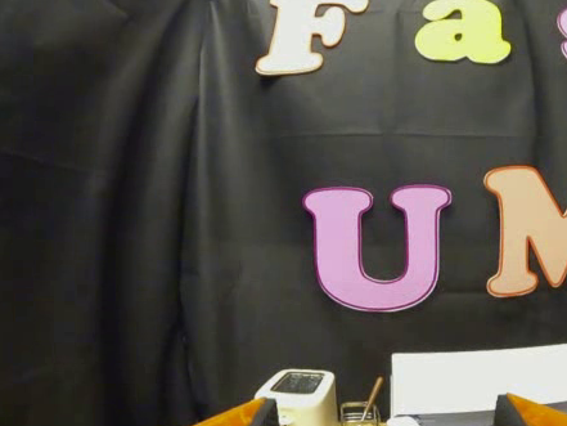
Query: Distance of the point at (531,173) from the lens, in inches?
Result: Measured from the camera, the point at (531,173) is 28.9 in away.
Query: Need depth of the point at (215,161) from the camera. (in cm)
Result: In this image, the depth of the point at (215,161) is roughly 93.1 cm.
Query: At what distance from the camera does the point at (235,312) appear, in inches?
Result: The point at (235,312) lies at roughly 34.7 in from the camera.
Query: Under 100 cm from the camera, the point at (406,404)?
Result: yes
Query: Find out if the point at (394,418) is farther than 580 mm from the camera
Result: no
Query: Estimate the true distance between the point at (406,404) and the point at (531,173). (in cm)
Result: Straight-line distance, the point at (406,404) to the point at (531,173): 60.9 cm.
